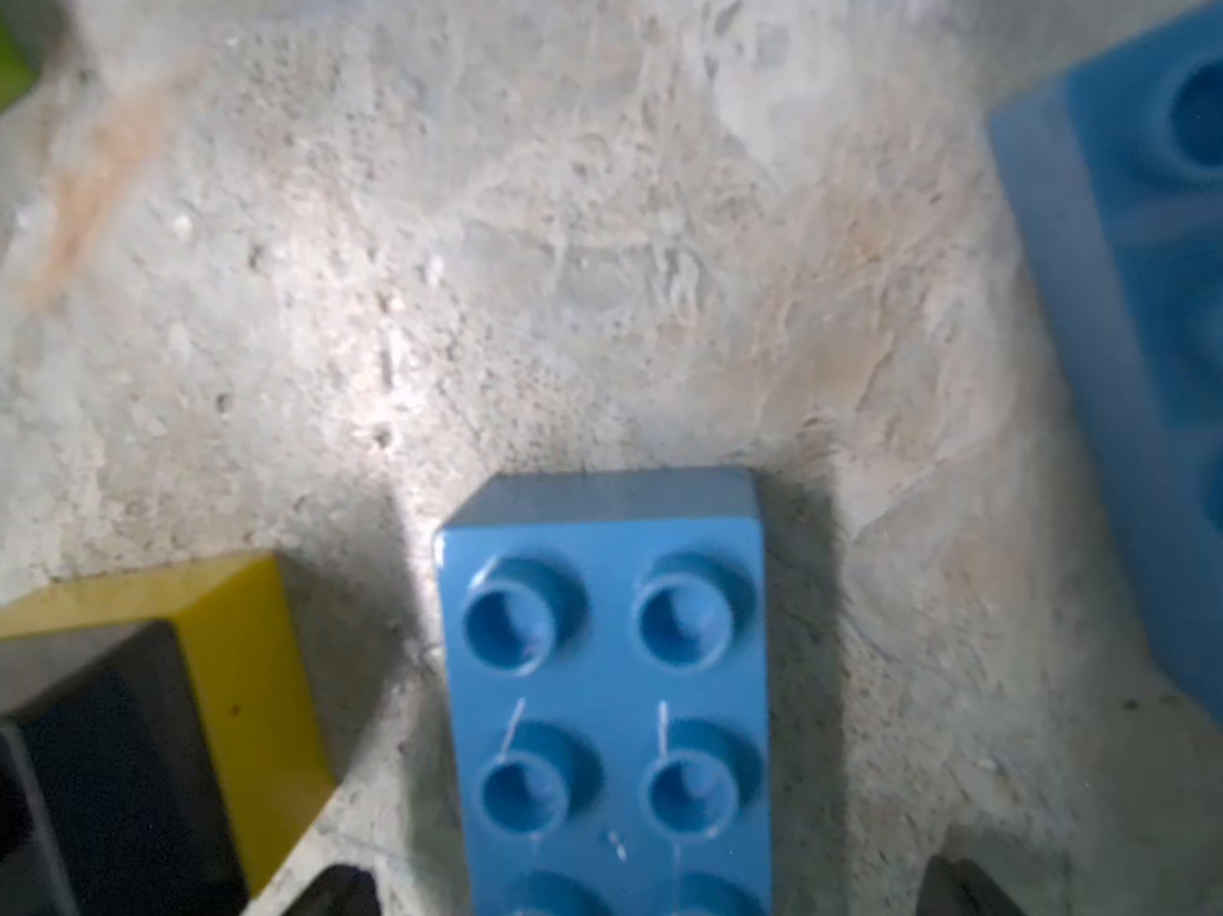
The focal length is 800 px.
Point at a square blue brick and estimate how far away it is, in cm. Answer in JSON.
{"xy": [600, 573], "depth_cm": 7.4}
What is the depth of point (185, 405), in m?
0.093
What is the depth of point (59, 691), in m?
0.067
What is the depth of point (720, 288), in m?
0.085
